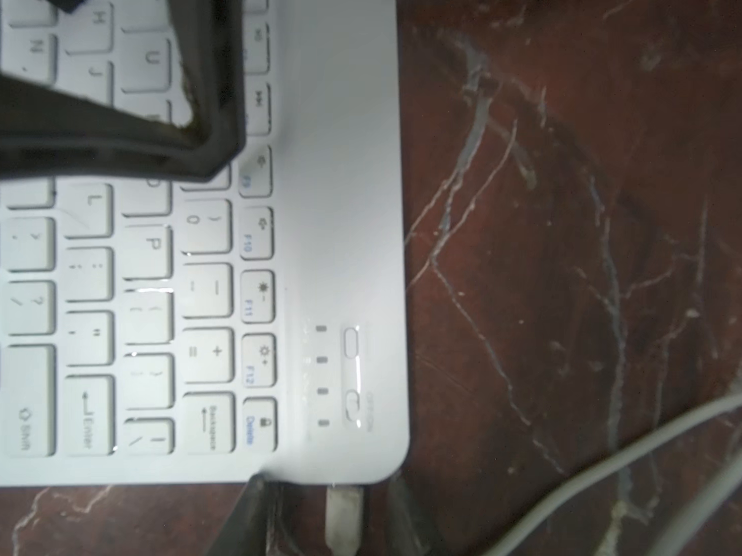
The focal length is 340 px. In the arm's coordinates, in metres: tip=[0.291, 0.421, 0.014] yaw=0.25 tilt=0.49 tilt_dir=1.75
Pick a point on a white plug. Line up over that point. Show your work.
White plug: at (344, 519)
Spot straight below the gripper: (326, 491)
Gap right in the picture ≈ 0.006 m
Gap up in the picture ≈ -0.007 m
Picture right, in the arm's axes = (cos(yaw), sin(yaw)) = (cos(0.25), sin(0.25)) = (0.969, 0.247)
Picture up, in the arm's axes = (-sin(yaw), cos(yaw)) = (-0.247, 0.969)
Move = gap right × picture right + gap up × picture up = 0.006 × (0.969, 0.247) + (-0.007) × (-0.247, 0.969) = (0.008, -0.005) m
New position = tip + move = (0.291, 0.421) + (0.008, -0.005) = (0.299, 0.416) m
Length of the move = √(0.008² + (-0.005)²) = 0.009 m
Lined up before the move (within 0.02 m)? 0.009 < 0.02, so yes
